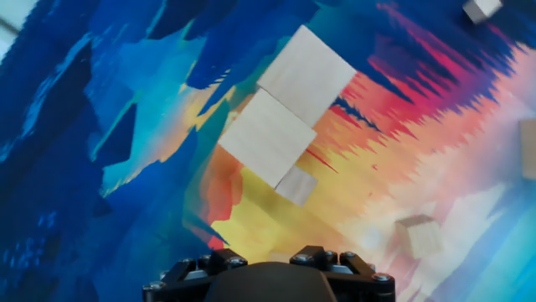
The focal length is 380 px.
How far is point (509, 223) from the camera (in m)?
0.391
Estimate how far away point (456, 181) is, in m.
0.385
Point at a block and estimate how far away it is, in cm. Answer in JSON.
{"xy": [307, 75], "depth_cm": 31.4}
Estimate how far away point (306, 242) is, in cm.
37.8
